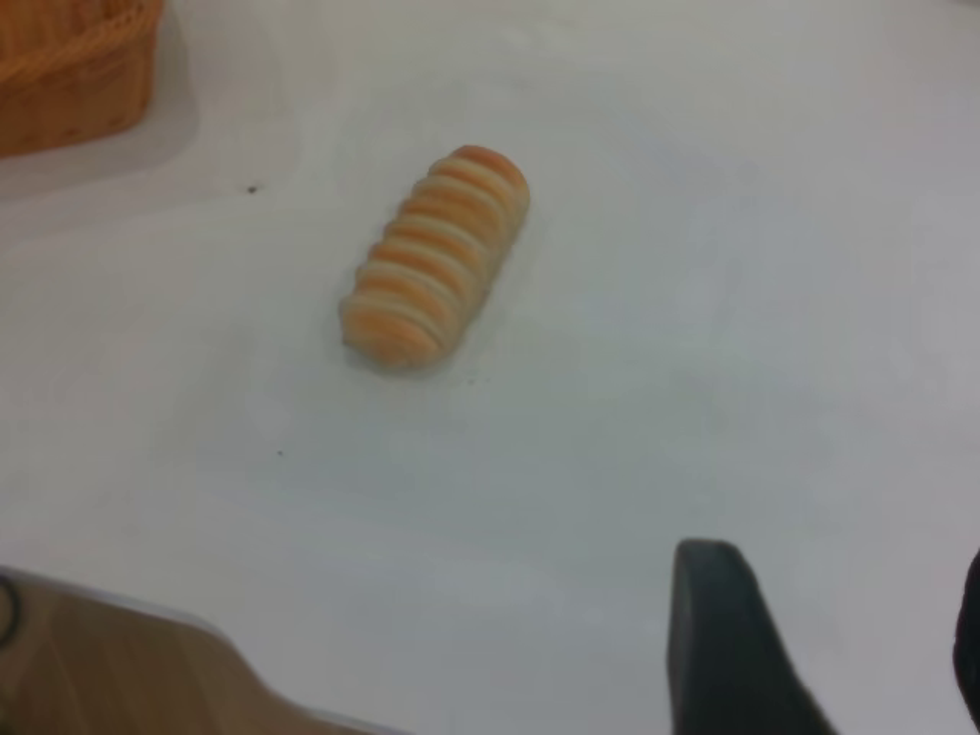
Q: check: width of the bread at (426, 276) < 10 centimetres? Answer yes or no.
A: Yes
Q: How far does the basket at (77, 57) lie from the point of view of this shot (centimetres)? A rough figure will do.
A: About 48 centimetres
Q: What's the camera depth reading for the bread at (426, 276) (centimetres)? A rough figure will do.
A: About 47 centimetres
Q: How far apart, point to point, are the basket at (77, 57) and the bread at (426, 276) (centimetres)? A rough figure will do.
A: About 21 centimetres
